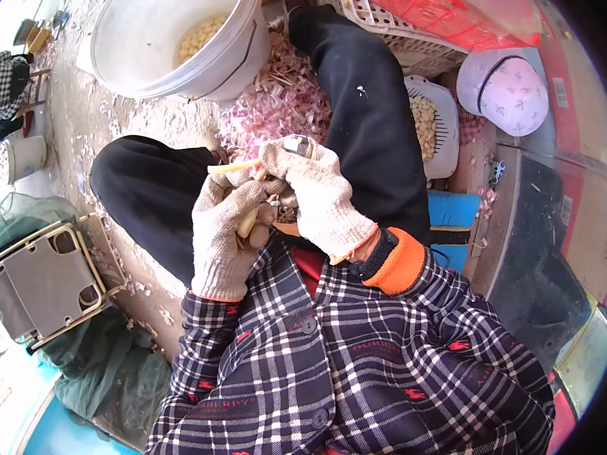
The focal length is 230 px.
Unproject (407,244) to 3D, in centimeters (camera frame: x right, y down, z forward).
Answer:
(10.7, 1.7, 22.1)

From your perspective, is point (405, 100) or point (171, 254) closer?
point (405, 100)

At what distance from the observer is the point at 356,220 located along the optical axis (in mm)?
216

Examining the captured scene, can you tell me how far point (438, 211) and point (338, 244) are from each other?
38.5 centimetres

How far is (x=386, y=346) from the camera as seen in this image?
158 millimetres

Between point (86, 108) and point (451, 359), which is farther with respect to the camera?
point (86, 108)

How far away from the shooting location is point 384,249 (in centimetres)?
22.2

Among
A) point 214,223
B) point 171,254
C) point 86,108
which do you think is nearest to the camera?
point 214,223

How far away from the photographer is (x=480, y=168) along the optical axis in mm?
518

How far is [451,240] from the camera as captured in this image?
1.654 ft

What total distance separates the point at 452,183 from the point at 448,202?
19.9cm

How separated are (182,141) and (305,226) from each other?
600 mm

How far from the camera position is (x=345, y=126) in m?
0.283

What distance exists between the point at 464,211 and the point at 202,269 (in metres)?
0.558

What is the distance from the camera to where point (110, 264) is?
998 mm

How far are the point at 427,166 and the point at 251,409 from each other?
2.354ft

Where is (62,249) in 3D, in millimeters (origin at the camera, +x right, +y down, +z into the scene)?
(-1159, 104, 672)

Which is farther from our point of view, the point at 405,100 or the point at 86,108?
the point at 86,108

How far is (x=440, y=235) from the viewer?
50.3cm

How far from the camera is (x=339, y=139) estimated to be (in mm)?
301

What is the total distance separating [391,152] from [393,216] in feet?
0.271

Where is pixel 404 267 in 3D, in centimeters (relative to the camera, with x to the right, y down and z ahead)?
(10.2, 3.9, 21.7)

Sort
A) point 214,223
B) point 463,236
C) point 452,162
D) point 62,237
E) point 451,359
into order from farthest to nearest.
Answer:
point 62,237 → point 452,162 → point 463,236 → point 214,223 → point 451,359
